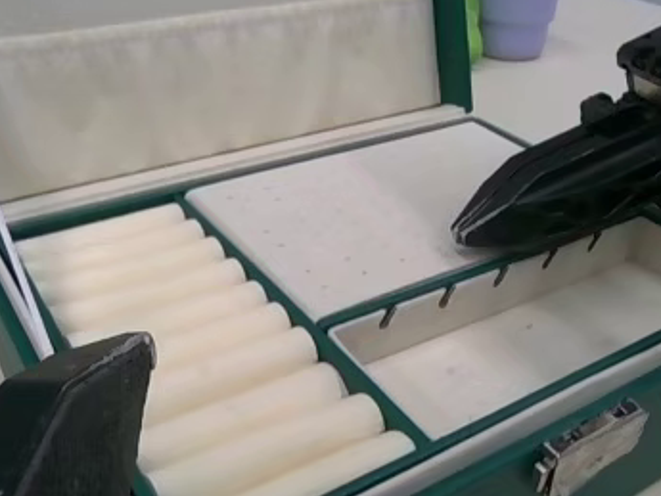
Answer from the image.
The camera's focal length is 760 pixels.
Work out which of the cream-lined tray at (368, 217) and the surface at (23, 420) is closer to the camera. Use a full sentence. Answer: Of the two, the cream-lined tray at (368, 217) and the surface at (23, 420), the one nearest the camera is the surface at (23, 420).
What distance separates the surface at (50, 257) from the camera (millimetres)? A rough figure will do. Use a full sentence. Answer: From where the picture was taken, the surface at (50, 257) is about 244 millimetres away.
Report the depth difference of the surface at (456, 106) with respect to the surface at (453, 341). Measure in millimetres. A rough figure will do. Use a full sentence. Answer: The camera's distance to the surface at (456, 106) is greater than its distance to the surface at (453, 341) by 126 millimetres.
